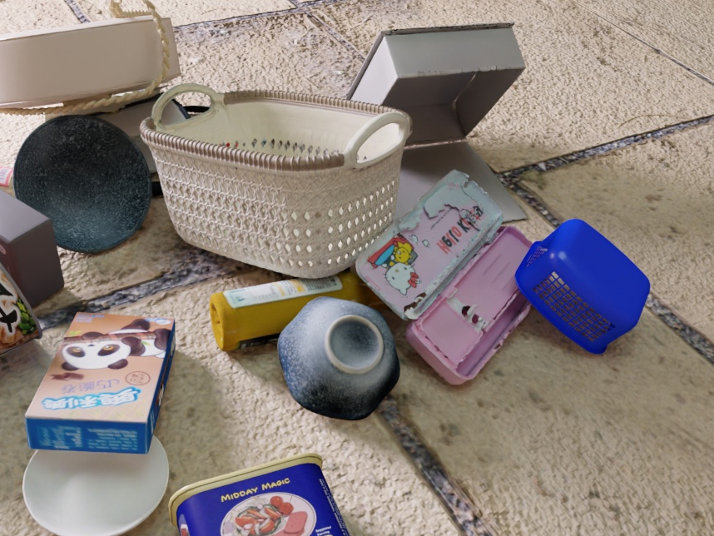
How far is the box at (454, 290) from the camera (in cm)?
73.1
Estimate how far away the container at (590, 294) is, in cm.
72.7
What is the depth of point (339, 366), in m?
0.615
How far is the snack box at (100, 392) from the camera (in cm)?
61.2
